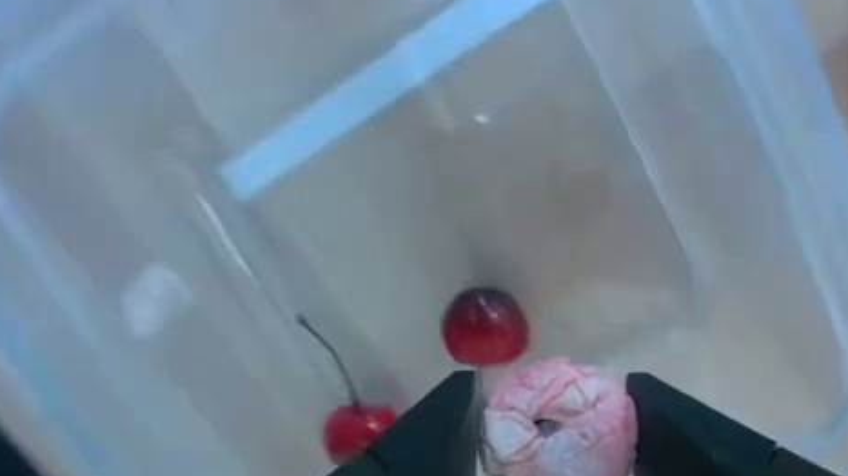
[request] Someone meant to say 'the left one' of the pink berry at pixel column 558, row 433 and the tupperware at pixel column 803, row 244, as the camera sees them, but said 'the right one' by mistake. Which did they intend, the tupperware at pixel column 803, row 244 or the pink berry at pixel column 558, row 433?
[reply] the pink berry
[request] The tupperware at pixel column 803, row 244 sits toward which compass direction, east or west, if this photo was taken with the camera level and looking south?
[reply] west
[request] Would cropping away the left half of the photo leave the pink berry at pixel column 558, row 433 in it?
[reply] yes
